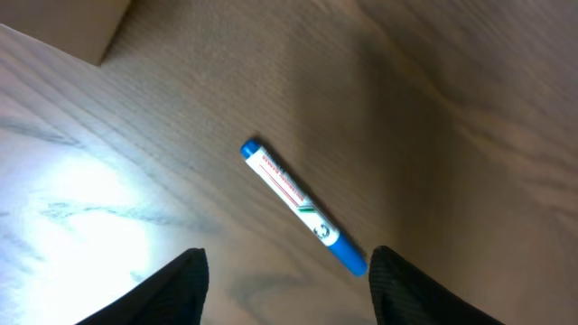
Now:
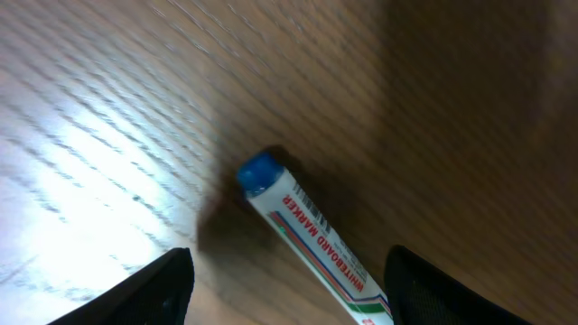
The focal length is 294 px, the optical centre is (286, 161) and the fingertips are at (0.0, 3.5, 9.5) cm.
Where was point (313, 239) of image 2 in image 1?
[277, 176]
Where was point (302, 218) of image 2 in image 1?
[271, 165]
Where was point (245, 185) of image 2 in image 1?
[243, 154]
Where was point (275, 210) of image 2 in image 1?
[258, 163]
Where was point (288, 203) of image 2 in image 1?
[264, 159]
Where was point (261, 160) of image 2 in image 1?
[249, 143]
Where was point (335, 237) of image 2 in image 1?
[287, 175]
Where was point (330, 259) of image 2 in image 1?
[285, 185]
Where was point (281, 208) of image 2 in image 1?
[261, 162]
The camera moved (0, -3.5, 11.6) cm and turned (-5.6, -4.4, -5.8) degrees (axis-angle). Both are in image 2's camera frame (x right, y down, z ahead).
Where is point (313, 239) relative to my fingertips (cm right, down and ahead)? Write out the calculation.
Same point in image 1: (277, 176)
Lens distortion: small
With the camera's turn undone = (277, 176) rotated by (5.6, 4.4, 5.8) degrees = (300, 147)
Shift in y = 147 − 239 = -92 px
Pixels from centre = 147 − 161 = -14 px
Depth = (focal length × move down − pixels from centre × move ahead) / shift = (294 × (-3.5) − (-14) × 11.6) / (-92) = (-1029 − (-162.4)) / (-92) = -866.6 / (-92) = 9.4 cm
Right of the camera = (x − centre x) × depth / focal length = (313 − 286) × 9.4 / 294 = 0.9 cm
Down from the camera = (y − centre y) × depth / focal length = (239 − 161) × 9.4 / 294 = 2.5 cm
Offset = (right, down, depth) − fingertips = (0.9, 2.5, 9.4) − (0.0, 3.5, 9.5) = (0.9, -1.0, -0.1) cm
If I closed now, would that point be between the fingertips? yes
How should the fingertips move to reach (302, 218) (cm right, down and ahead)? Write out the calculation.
Same point in image 1: (271, 165)
Lens distortion: small
With the camera's turn undone = (271, 165) rotated by (5.6, 4.4, 5.8) degrees = (295, 136)
Shift in y = 136 − 218 = -82 px
Pixels from centre = 136 − 161 = -25 px
Depth = (focal length × move down − pixels from centre × move ahead) / shift = (294 × (-3.5) − (-25) × 11.6) / (-82) = (-1029 − (-290)) / (-82) = -739 / (-82) = 9.0 cm
Right of the camera = (x − centre x) × depth / focal length = (302 − 286) × 9.0 / 294 = 0.5 cm
Down from the camera = (y − centre y) × depth / focal length = (218 − 161) × 9.0 / 294 = 1.7 cm
Offset = (right, down, depth) − fingertips = (0.5, 1.7, 9.0) − (0.0, 3.5, 9.5) = (0.5, -1.8, -0.5) cm
If I closed now, would that point be between the fingertips? maybe
